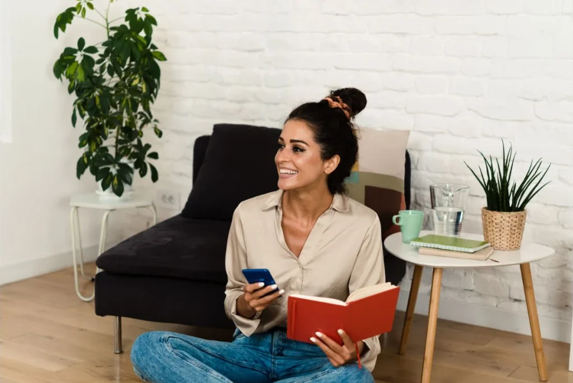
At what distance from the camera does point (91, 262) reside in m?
3.94

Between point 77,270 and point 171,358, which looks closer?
point 171,358

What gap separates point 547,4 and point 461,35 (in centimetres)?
36

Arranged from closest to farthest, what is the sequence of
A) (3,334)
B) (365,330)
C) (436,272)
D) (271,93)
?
(365,330)
(436,272)
(3,334)
(271,93)

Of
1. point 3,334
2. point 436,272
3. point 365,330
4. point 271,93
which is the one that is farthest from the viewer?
point 271,93

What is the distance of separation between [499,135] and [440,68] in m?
0.38

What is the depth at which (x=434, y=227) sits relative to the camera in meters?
2.55

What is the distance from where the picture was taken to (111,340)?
282 cm

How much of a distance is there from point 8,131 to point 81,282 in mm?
835

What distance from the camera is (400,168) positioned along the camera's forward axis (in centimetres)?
288

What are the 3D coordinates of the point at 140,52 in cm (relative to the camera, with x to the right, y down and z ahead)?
(-69, -66, 335)

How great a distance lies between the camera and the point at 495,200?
2.47 m

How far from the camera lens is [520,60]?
2.89m

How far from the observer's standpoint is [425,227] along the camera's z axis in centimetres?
316

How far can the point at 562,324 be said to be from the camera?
2935 millimetres

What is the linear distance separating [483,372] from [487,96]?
114 cm

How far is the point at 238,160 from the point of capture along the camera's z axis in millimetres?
2994

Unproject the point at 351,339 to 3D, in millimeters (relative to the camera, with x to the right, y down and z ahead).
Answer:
(162, 367, 1757)

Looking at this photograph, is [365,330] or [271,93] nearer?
[365,330]

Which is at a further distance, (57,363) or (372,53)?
(372,53)

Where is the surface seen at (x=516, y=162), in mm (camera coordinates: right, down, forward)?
(965, -121, 2965)

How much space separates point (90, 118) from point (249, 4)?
948 millimetres

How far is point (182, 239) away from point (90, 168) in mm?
890
